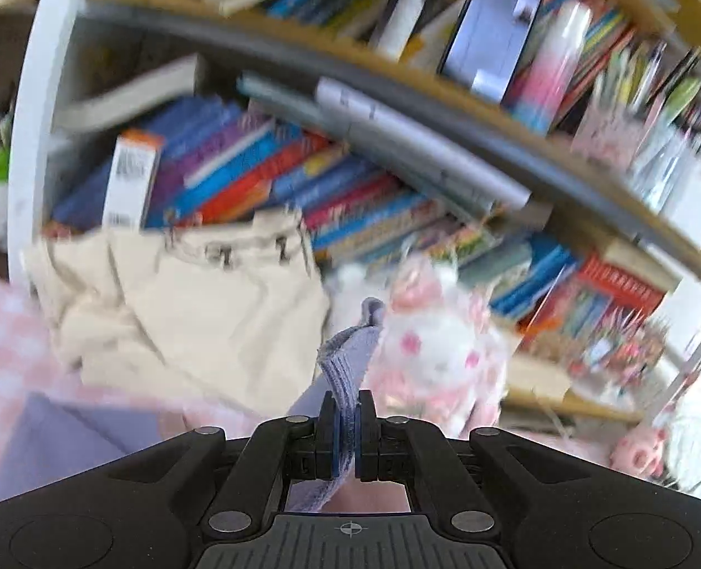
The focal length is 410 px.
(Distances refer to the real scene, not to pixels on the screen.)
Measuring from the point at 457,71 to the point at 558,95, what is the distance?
4.27 inches

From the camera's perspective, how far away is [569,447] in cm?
50.0

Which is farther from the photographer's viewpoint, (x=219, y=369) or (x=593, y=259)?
(x=593, y=259)

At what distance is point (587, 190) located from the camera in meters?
0.475

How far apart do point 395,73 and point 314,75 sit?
0.107 m

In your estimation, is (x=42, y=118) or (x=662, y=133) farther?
(x=662, y=133)

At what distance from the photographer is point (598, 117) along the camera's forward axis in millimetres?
368

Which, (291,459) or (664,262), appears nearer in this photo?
(291,459)

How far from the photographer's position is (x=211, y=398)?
1.147 feet

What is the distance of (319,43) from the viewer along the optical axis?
0.982 feet

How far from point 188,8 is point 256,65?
11.5 cm

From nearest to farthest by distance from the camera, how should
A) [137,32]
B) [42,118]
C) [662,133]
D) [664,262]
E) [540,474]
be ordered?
[540,474]
[42,118]
[662,133]
[137,32]
[664,262]

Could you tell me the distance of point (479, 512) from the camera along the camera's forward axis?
0.060 m

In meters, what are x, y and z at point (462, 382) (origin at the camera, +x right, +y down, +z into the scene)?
(0.104, 0.090, 0.368)

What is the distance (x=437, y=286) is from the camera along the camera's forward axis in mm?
352

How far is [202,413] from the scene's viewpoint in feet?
1.105

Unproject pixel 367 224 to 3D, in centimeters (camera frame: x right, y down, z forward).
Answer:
(1.9, -6.5, 44.5)

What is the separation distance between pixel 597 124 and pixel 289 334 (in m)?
0.391

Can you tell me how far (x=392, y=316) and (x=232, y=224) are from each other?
7.69 inches

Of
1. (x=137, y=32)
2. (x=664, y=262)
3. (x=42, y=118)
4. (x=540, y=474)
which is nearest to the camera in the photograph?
(x=540, y=474)

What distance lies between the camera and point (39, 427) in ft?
0.752

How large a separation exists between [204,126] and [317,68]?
130mm

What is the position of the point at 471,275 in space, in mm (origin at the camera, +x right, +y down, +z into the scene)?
(146, -12, 488)
